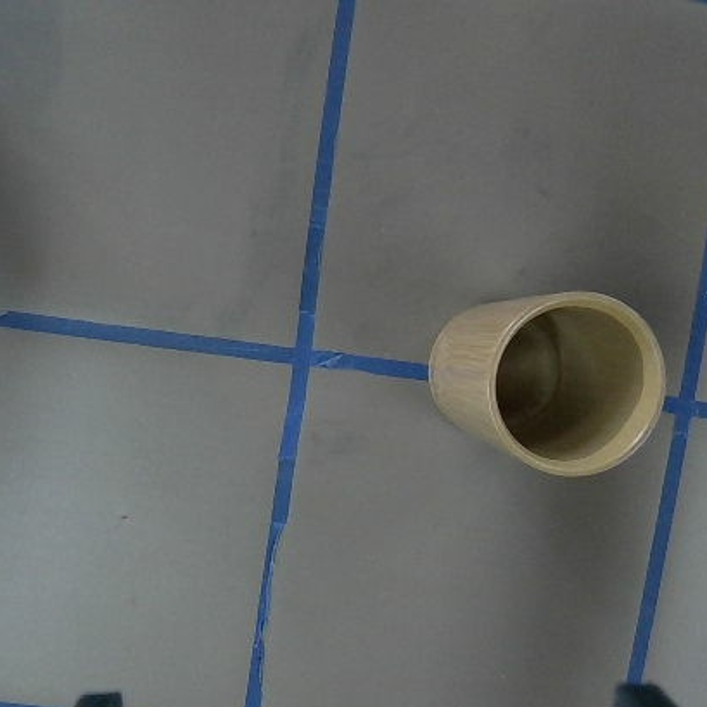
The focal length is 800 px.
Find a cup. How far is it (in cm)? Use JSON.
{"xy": [555, 375], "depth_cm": 46.9}
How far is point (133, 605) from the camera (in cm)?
49.0
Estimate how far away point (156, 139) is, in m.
0.46
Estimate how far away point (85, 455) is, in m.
0.48
